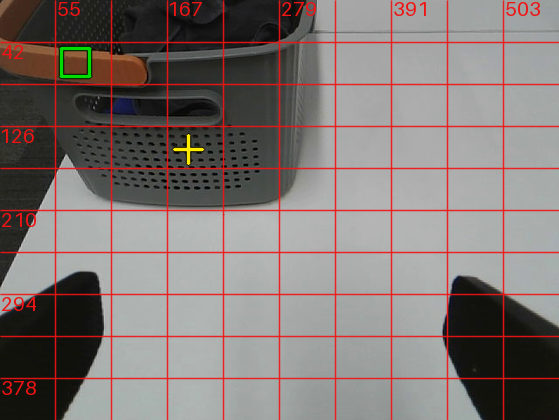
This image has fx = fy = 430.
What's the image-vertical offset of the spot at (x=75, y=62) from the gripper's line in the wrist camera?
4.9 centimeters up.

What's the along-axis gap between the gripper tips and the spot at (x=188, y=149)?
25.4 centimeters.

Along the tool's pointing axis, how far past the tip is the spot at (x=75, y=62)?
20.6 centimeters.

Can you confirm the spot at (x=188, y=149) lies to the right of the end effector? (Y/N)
N.

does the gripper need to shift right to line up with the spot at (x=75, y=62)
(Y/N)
N.

